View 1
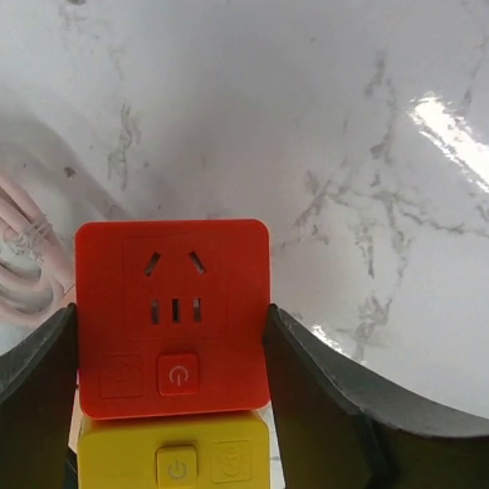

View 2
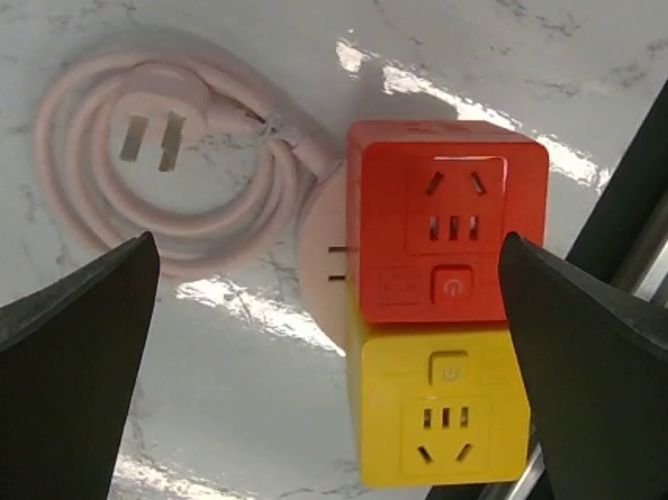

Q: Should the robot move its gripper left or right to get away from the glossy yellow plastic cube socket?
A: left
